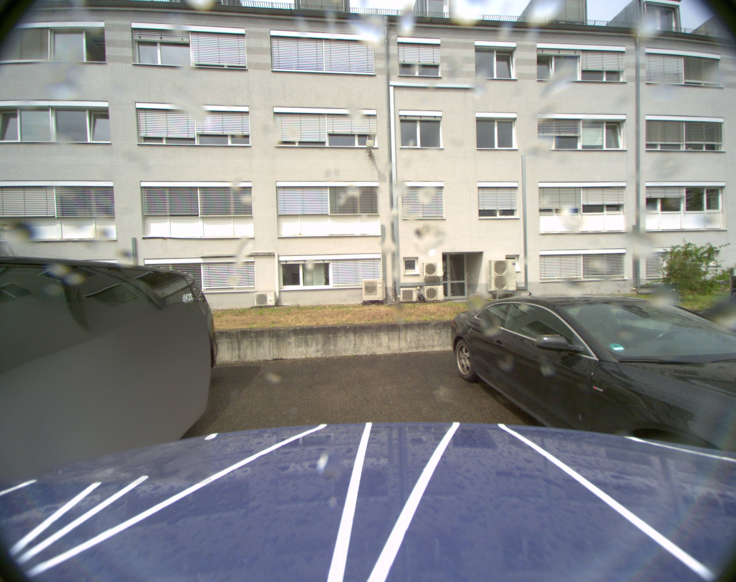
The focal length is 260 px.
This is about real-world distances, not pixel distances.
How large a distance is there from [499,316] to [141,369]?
425 cm

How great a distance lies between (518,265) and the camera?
38.4 ft

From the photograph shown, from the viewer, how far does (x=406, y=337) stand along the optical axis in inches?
223

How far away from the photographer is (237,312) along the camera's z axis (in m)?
10.0

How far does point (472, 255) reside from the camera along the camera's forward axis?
39.9 feet

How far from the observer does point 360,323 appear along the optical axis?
6635 mm

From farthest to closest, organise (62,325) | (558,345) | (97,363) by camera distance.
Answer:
(558,345) > (97,363) > (62,325)

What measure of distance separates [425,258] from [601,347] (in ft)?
27.3

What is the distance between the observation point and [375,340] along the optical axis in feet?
18.3

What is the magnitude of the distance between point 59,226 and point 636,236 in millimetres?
24583

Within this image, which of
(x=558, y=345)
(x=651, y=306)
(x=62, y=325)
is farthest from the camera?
(x=651, y=306)

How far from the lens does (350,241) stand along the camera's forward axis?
10926 millimetres

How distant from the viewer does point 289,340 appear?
5424mm

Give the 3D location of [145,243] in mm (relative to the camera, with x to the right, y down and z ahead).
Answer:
(-8889, -2009, 10240)

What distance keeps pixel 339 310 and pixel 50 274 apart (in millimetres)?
11308

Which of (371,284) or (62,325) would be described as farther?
(371,284)

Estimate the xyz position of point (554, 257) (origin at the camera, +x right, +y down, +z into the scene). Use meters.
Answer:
(8.43, -1.65, 11.78)

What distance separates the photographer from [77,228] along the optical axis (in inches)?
400

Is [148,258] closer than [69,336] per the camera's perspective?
No

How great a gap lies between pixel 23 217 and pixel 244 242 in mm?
8219

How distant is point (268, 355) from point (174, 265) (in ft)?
26.2

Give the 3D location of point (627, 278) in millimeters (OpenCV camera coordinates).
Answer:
(12039, -710, 12066)

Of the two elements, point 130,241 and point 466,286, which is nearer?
point 130,241
